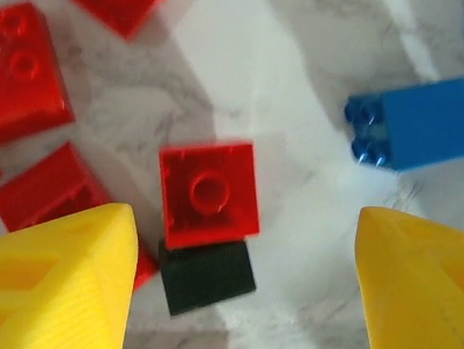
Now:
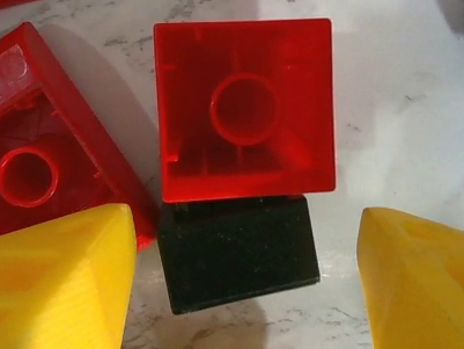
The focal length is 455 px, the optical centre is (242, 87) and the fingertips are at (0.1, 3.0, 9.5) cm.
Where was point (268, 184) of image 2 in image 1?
[223, 234]
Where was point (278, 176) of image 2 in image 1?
[228, 229]
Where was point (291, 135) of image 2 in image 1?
[235, 205]
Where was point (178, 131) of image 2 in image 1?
[173, 208]
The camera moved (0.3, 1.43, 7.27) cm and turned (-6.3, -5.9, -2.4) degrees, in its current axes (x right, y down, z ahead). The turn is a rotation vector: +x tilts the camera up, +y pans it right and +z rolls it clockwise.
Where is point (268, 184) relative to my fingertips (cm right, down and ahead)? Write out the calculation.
Same point in image 1: (223, 234)
Lens distortion: small
Without the rotation = (223, 234) rotated by (6.3, 5.9, 2.4) degrees = (265, 181)
Shift in x = 265 - 268 = -3 px, too small to triangulate
Depth by eye ~ 8.3 cm
Right of the camera = (x - centre x) * depth / focal length = (268 - 242) * 8.3 / 455 = 0.5 cm
Down from the camera = (y - centre y) * depth / focal length = (184 - 87) * 8.3 / 455 = 1.8 cm
From the fingertips = (right, down, depth) - fingertips = (0.5, 1.8, 8.3) - (0.1, 3.0, 9.5) = (0.4, -1.2, -1.2) cm
Is that point where the fingertips would close? maybe
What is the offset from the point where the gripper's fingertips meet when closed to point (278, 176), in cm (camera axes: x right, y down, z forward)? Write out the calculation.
Same point in image 1: (228, 229)
Lens distortion: small
Without the rotation = (228, 229) rotated by (6.3, 5.9, 2.4) degrees = (270, 176)
Shift in x = 270 - 278 = -8 px, too small to triangulate
Depth by eye ~ 8.3 cm
Right of the camera = (x - centre x) * depth / focal length = (278 - 242) * 8.3 / 455 = 0.7 cm
Down from the camera = (y - centre y) * depth / focal length = (176 - 87) * 8.3 / 455 = 1.6 cm
From the fingertips = (right, down, depth) - fingertips = (0.7, 1.6, 8.3) - (0.1, 3.0, 9.5) = (0.6, -1.4, -1.2) cm
Is that point where the fingertips would close? maybe
